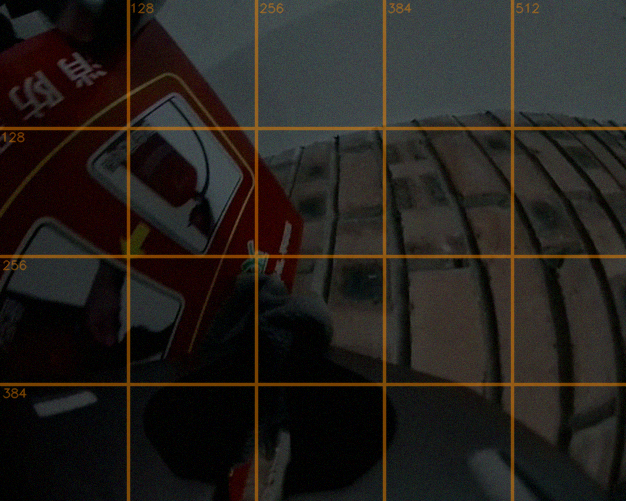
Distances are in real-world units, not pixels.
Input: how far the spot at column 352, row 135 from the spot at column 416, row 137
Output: 0.098 metres
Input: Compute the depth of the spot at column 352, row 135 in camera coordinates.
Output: 0.284 metres
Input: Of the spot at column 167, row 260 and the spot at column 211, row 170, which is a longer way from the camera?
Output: the spot at column 211, row 170
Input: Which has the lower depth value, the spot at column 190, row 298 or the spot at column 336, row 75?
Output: the spot at column 190, row 298
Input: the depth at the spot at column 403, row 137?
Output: 0.238 metres
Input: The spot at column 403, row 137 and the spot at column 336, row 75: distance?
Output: 0.132 metres
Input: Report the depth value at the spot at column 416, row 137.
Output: 0.229 metres
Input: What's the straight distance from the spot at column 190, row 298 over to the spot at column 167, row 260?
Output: 0.019 metres
